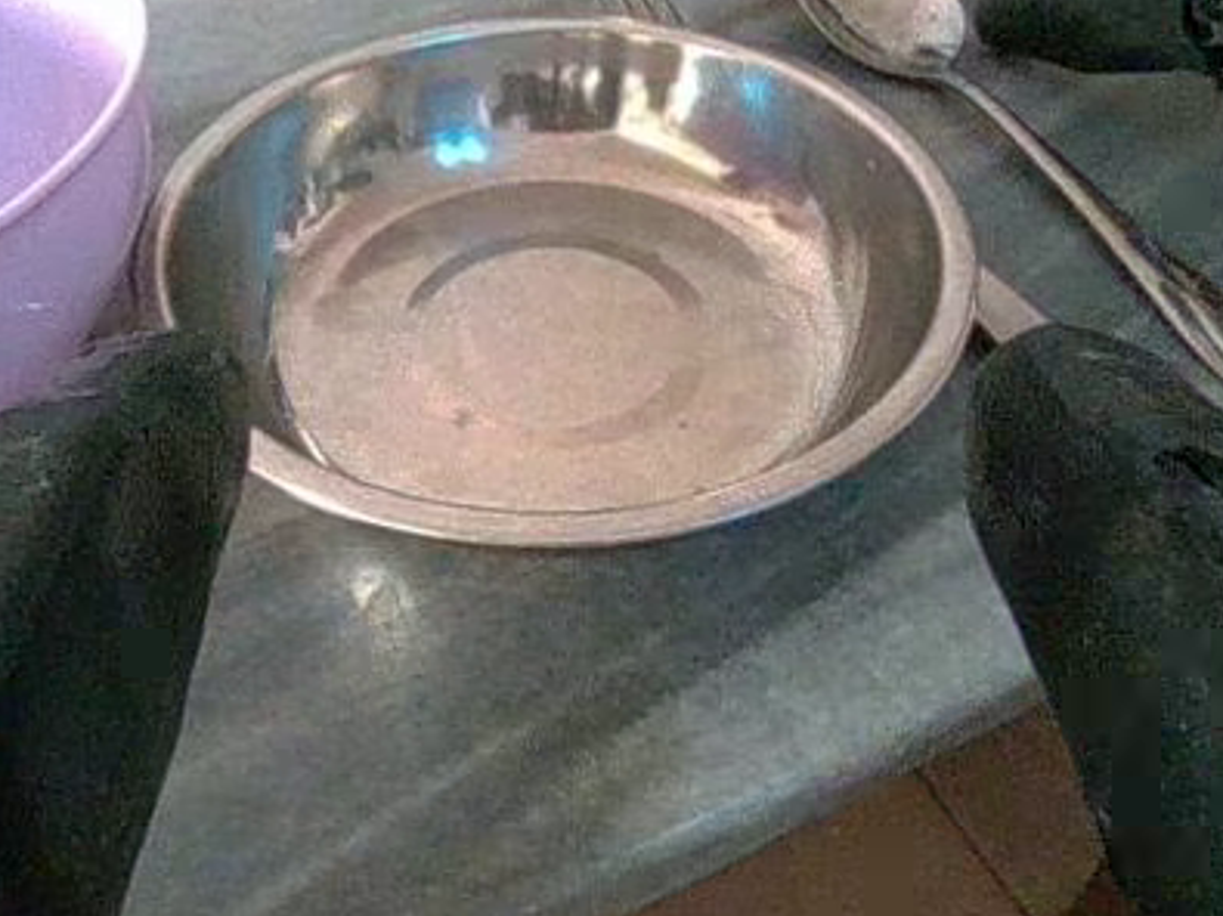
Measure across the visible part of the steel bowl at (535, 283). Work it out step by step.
True size ≈ 13.8 cm
Opposite edges: (140, 283), (973, 283)
Apparent size = 973 - 140 = 833 px
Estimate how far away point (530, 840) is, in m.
0.17
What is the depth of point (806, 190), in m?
0.25
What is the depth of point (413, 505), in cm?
17.2
